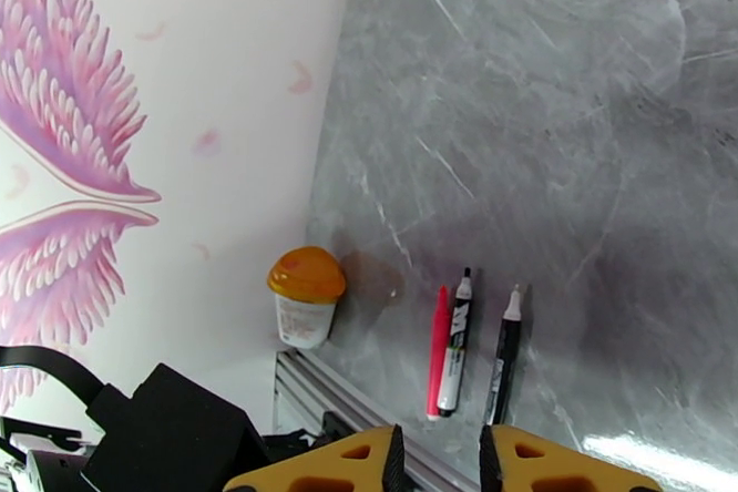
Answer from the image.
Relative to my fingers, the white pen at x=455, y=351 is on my right.
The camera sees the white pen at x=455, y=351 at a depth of 384 mm.
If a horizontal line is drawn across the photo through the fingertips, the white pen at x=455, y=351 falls above it.
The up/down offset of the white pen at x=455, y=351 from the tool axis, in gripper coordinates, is 196 mm down.
